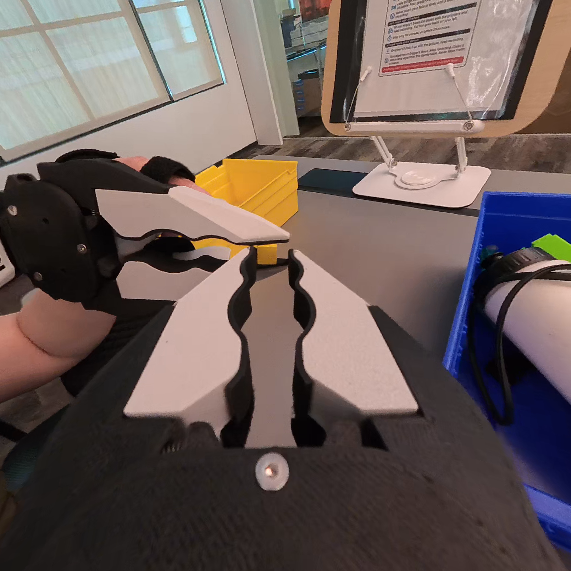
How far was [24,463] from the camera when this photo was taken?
1.438ft

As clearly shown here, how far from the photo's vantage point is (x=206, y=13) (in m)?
2.680

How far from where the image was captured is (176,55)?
2.658 m

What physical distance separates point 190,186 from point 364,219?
1.370ft

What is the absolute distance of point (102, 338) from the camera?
390mm

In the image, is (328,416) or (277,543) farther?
(328,416)

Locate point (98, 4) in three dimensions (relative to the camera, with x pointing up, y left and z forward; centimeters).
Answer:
(225.2, 149.8, 212.3)

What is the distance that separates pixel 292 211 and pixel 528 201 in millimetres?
371

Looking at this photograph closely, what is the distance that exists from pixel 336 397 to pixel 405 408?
0.015 metres

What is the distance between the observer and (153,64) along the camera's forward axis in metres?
2.534

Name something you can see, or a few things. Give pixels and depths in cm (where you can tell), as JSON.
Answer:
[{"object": "white bottle", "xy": [544, 319], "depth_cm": 22.1}, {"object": "white stand", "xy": [422, 182], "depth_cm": 56.2}, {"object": "small yellow block", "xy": [266, 254], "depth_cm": 14.9}, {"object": "grey table", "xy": [378, 245], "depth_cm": 46.9}, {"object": "blue bin", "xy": [470, 300]}, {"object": "yellow bin", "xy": [260, 186]}]

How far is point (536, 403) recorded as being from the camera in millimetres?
263

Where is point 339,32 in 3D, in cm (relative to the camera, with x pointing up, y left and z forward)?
(43.7, -9.3, 47.3)

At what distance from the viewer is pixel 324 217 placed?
56.7 centimetres

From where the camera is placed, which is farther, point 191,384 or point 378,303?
point 378,303

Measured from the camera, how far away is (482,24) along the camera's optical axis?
36.2 centimetres

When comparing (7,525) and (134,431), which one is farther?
(7,525)

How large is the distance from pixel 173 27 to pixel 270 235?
3.595 metres
